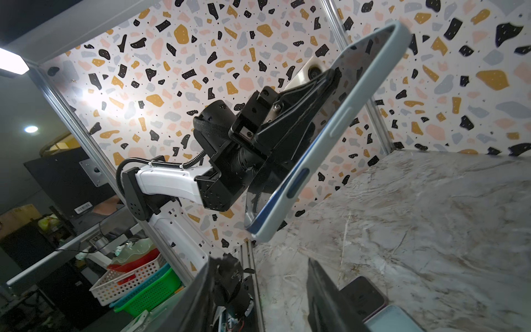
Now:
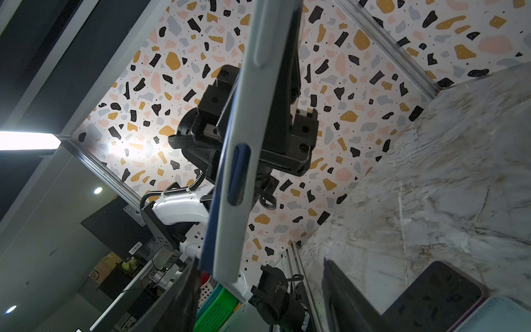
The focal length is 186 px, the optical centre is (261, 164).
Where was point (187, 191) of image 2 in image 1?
[180, 167]
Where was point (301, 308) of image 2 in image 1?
[247, 296]
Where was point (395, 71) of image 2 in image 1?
[367, 122]
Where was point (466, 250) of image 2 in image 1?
[382, 272]
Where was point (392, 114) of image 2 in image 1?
[356, 155]
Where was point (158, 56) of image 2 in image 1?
[168, 23]
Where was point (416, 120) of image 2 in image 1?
[372, 166]
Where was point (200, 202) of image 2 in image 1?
[194, 180]
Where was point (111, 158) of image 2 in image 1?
[83, 105]
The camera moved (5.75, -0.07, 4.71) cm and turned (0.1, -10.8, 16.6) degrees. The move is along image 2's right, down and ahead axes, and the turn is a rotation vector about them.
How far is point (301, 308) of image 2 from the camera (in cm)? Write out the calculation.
In image 1: (247, 296)
Lens distortion: small, but non-square pixels can throw off triangulation
Estimated depth ≈ 43.3 cm
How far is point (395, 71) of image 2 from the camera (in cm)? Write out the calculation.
In image 1: (367, 122)
Lens distortion: small, but non-square pixels can throw off triangulation
Estimated depth ≈ 68.2 cm
